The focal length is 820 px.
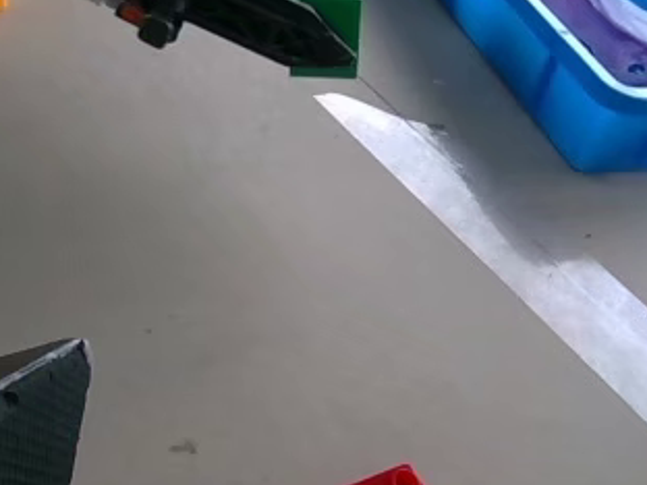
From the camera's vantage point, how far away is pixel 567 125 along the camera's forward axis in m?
0.452

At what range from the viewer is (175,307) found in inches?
12.54

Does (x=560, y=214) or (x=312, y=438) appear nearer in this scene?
(x=312, y=438)

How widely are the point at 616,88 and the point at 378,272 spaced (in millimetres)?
158

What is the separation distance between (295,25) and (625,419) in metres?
0.207

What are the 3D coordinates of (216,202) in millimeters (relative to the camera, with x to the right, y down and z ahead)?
(-48, -18, 369)

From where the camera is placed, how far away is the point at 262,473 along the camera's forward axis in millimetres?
272

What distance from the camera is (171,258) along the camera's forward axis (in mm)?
337

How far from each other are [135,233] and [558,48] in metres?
0.242

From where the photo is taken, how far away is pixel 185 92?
0.423m

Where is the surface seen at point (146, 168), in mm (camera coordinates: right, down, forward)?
(-81, -33, 375)

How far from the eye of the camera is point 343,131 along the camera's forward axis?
430 mm

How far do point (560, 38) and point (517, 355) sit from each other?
185 millimetres

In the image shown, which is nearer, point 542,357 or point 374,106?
point 542,357

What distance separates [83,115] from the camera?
392mm

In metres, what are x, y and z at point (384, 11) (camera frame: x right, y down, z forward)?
(0.040, -0.150, 0.538)

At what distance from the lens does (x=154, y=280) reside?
0.327 meters

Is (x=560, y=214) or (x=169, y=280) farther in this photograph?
(x=560, y=214)

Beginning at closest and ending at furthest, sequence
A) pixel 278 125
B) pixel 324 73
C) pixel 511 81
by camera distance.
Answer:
pixel 324 73 → pixel 278 125 → pixel 511 81

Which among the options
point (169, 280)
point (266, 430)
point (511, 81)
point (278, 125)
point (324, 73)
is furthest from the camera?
point (511, 81)

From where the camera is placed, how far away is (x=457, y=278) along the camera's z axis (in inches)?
14.41

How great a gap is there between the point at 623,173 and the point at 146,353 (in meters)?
0.294

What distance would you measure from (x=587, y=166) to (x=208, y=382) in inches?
10.13
